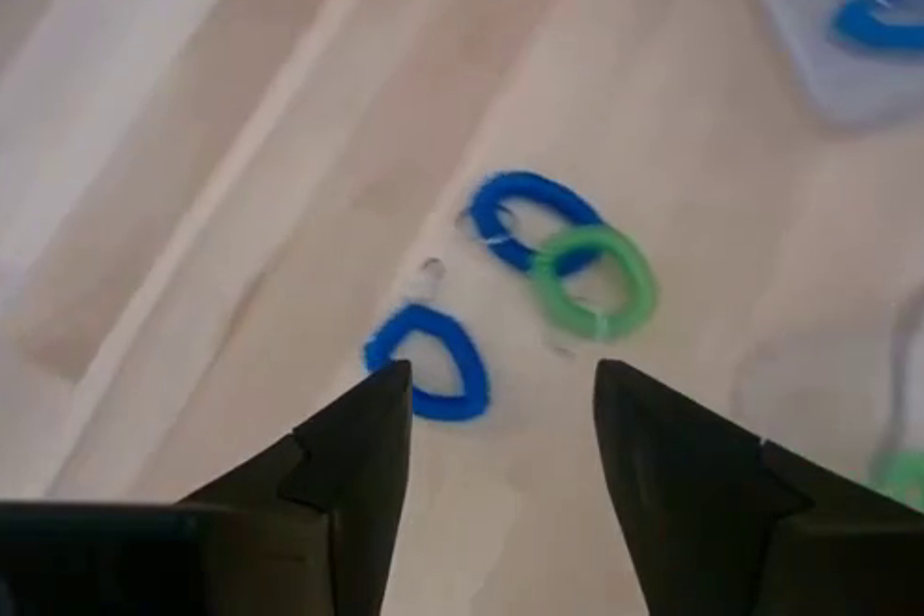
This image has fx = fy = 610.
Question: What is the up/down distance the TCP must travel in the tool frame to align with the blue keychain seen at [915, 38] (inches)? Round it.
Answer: 3 inches up

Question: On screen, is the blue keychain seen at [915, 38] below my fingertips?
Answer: no

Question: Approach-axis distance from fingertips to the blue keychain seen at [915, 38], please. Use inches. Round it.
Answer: 8 inches

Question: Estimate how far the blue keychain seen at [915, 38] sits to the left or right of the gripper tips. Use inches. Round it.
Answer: 8 inches to the right

